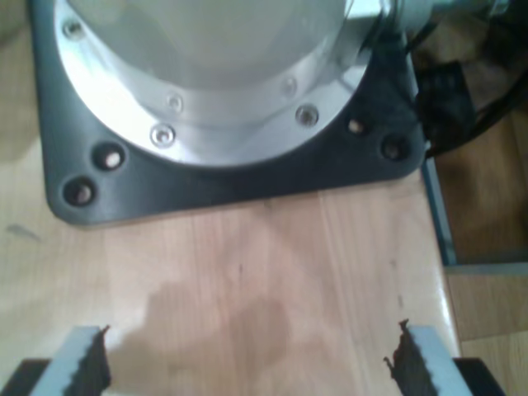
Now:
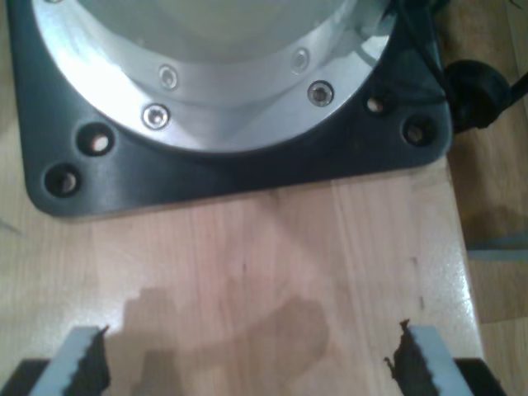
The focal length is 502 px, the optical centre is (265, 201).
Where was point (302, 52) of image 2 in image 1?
[290, 80]
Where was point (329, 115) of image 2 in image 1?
[315, 134]
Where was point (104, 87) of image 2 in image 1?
[117, 110]
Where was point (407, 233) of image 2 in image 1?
[387, 239]
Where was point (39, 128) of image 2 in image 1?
[58, 145]
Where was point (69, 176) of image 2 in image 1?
[85, 188]
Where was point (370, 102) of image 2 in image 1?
[352, 123]
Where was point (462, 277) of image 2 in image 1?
[436, 278]
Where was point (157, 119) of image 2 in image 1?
[164, 138]
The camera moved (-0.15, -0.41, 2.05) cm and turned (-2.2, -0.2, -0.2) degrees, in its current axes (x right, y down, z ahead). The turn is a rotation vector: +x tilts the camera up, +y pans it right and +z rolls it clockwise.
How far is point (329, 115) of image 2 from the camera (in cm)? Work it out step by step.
Match in image 1: (315, 134)
Lens distortion: small
Corrected for the turn = (315, 134) rotated by (2.2, 0.2, 0.2) degrees = (317, 114)
Parallax in x = 317 - 329 = -12 px
Pixels from centre = 317 - 265 = 52 px
Depth = (focal length × move right - pixels from centre × move ahead) / parallax = (502 × (-0.15) - 52 × 2.05) / (-12) = (-75.3 - 106.6) / (-12) = -181.9 / (-12) = 15.2 cm
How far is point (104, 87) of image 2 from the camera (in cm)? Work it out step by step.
Match in image 1: (117, 110)
Lens distortion: small
Corrected for the turn = (117, 110) rotated by (2.2, 0.2, 0.2) degrees = (118, 90)
Parallax in x = 118 - 104 = 14 px
Pixels from centre = 118 - 265 = -147 px
Depth = (focal length × move right - pixels from centre × move ahead) / parallax = (502 × (-0.15) - (-147) × 2.05) / 14 = (-75.3 - (-301.35)) / 14 = 226.05 / 14 = 16.1 cm
